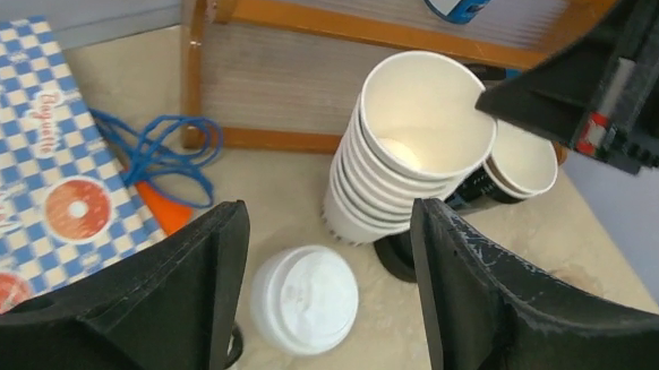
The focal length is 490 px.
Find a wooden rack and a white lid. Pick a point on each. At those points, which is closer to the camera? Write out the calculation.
Wooden rack: at (214, 3), depth ≈ 35.7 cm
White lid: at (318, 290), depth ≈ 41.1 cm
Compare the depths: 35.7 < 41.1
Closer to the camera: wooden rack
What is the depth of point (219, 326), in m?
0.115
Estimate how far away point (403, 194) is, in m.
0.310
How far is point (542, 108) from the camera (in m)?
0.279
